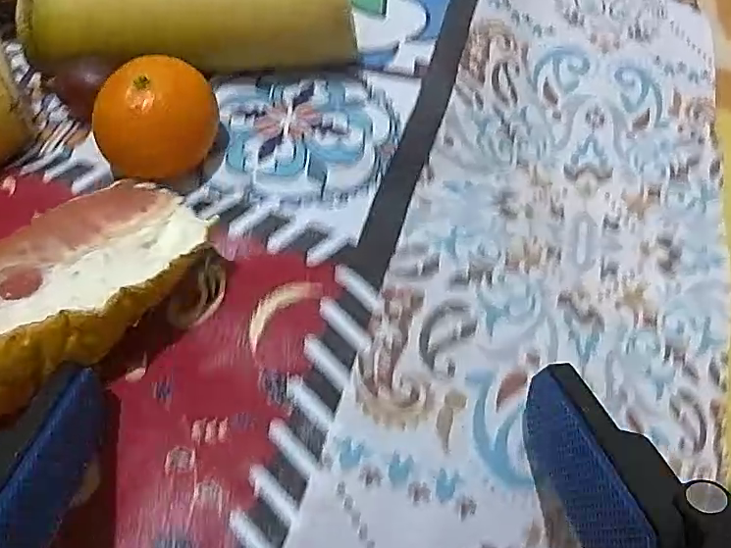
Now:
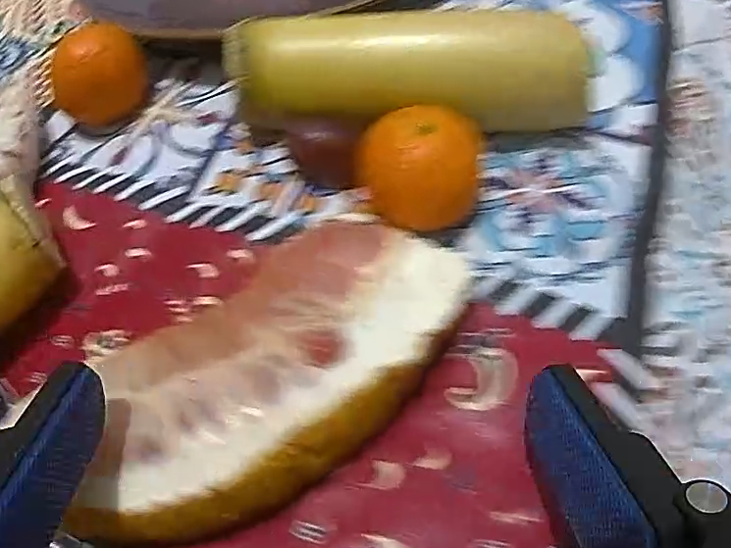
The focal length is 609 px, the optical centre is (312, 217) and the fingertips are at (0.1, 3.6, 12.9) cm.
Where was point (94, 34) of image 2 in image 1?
out of view
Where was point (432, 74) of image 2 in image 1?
[192, 12]
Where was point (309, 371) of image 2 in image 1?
out of view
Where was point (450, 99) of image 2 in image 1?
[210, 36]
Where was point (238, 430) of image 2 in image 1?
out of view
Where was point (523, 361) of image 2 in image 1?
[241, 280]
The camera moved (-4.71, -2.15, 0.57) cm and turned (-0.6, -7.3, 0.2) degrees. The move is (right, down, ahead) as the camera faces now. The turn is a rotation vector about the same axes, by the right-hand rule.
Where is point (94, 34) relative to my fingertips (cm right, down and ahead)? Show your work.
Match in image 1: out of view, so can't triangulate
Depth by eye: about 20.0 cm
Right of the camera: about -7.8 cm
Down from the camera: about -6.5 cm
From the fingertips = (right, down, depth) - fingertips = (-7.8, -6.5, 20.0) - (0.1, 3.6, 12.9) = (-7.9, -10.1, 7.1) cm
Would closing now pinch that exact spot? no
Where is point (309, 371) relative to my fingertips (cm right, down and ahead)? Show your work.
Match in image 1: out of view, so can't triangulate
Depth by eye: about 11.9 cm
Right of the camera = (x - centre x) * depth / focal length = (309 - 312) * 11.9 / 609 = -0.1 cm
Down from the camera = (y - centre y) * depth / focal length = (371 - 217) * 11.9 / 609 = 3.0 cm
From the fingertips = (right, down, depth) - fingertips = (-0.1, 3.0, 11.9) - (0.1, 3.6, 12.9) = (-0.2, -0.6, -1.0) cm
Would closing now pinch that exact spot? yes
